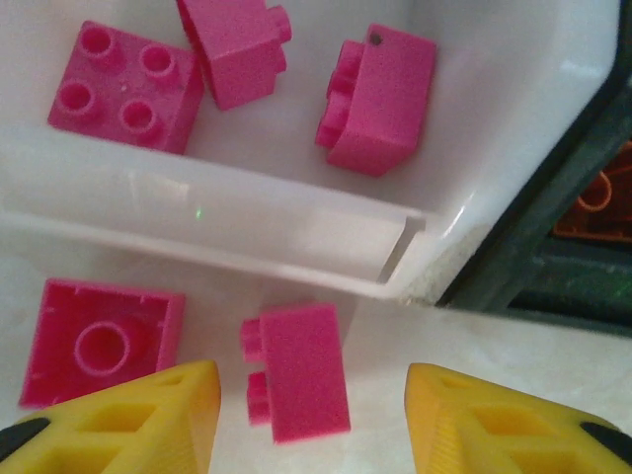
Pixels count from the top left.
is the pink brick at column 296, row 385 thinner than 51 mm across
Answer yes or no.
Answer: Yes
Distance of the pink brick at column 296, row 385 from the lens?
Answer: Roughly 3.7 in
